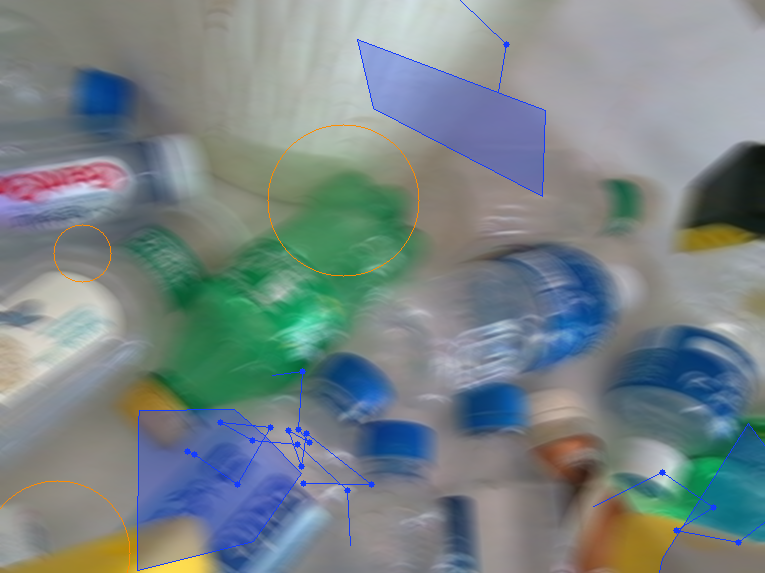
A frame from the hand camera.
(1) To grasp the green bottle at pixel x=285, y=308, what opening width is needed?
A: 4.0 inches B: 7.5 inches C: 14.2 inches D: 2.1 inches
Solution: D
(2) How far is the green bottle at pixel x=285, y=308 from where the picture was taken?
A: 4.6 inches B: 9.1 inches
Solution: B
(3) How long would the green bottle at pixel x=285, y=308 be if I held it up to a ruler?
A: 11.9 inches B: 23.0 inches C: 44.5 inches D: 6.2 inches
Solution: D
